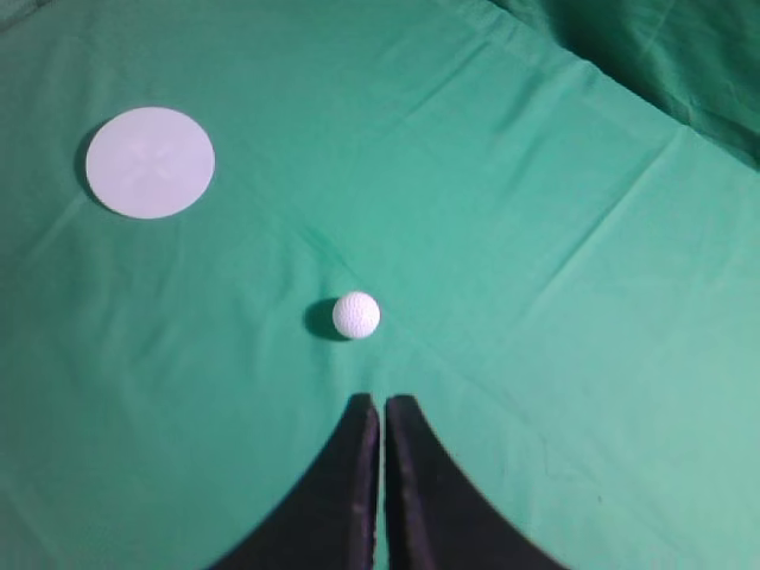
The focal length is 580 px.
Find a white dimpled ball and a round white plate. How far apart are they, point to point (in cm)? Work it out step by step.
White dimpled ball: pixel (354, 311), depth: about 48.7 cm
Round white plate: pixel (151, 159), depth: about 58.5 cm
Offset in the image plane: about 25.2 cm
Depth offset = 58.5 - 48.7 = 9.8 cm
Total distance = sqrt(offset in the image plane^2 + depth offset^2) = sqrt(25.2^2 + 9.8^2) = 27.0 cm
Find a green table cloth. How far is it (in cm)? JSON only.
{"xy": [552, 242], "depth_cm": 55.6}
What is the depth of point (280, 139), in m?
0.607
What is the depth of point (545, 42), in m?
0.663
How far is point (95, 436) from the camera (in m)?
0.475
